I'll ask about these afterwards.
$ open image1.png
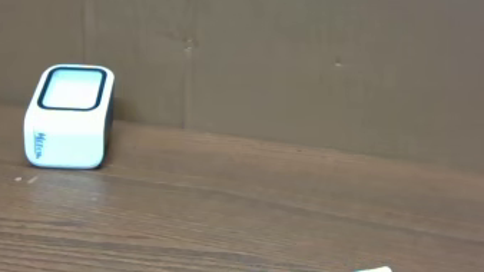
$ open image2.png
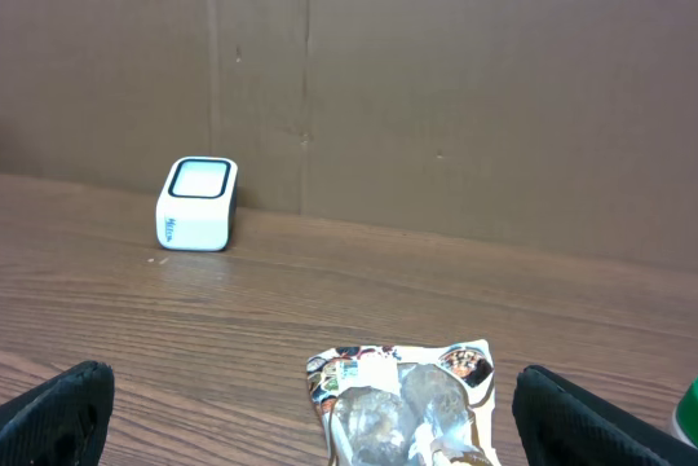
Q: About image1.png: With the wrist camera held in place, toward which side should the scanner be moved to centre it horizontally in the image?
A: right
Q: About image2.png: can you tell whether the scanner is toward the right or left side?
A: left
